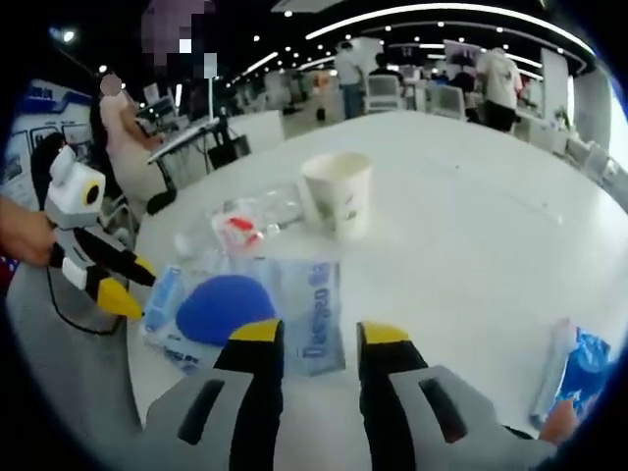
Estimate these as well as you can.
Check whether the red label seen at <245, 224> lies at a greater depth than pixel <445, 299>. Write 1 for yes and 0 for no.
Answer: 1
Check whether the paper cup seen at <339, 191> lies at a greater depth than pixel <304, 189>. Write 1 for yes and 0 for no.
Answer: 0
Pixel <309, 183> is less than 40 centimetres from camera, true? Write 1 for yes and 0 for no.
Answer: 1
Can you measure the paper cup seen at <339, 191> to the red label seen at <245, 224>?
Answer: I'd say 111 millimetres.
